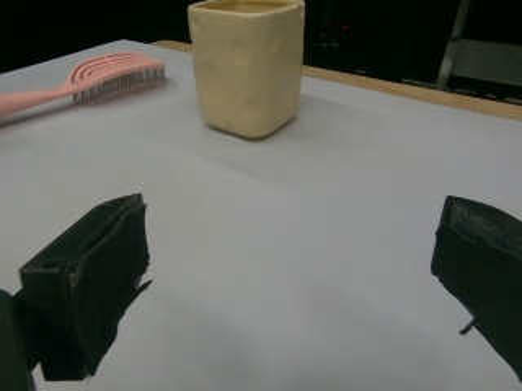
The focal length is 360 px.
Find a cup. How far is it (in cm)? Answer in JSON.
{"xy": [247, 65], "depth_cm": 28.6}
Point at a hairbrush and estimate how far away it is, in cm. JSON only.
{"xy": [70, 85], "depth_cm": 40.0}
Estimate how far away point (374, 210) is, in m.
0.250
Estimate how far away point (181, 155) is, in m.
0.319
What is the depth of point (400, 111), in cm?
38.0
